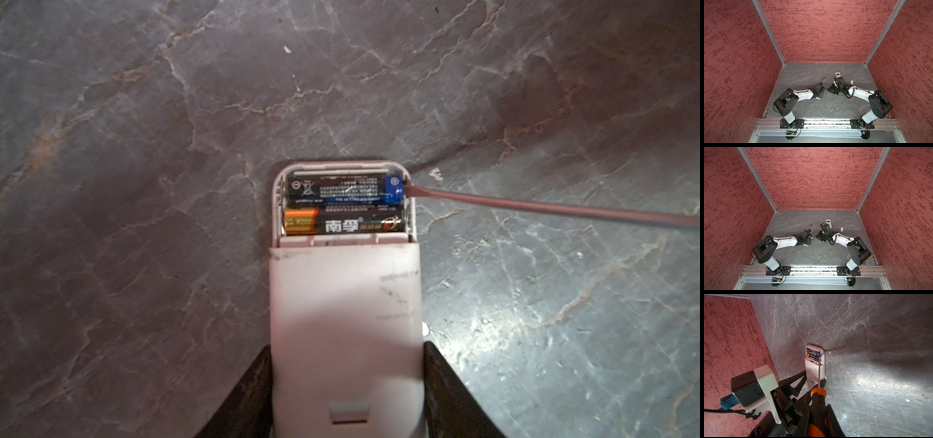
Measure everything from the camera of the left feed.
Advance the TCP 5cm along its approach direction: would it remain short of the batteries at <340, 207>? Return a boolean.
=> False
